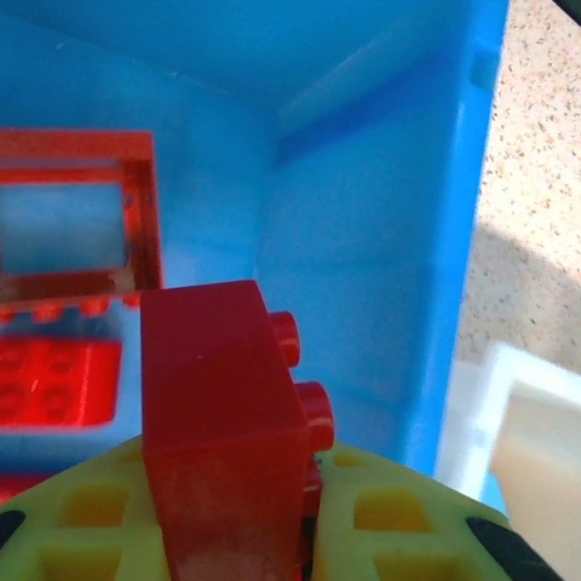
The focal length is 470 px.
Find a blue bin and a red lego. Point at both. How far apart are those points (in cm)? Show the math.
Blue bin: at (318, 127), depth ≈ 18.4 cm
Red lego: at (47, 381), depth ≈ 16.6 cm
Difference across the image ≈ 13.8 cm
Depth difference = 18.4 - 16.6 = 1.8 cm
Distance = √(difference across the image² + depth difference²) = √(13.8² + 1.8²) = 13.9 cm
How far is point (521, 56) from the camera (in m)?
0.276
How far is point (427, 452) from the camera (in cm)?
11.5
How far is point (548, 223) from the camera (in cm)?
28.7
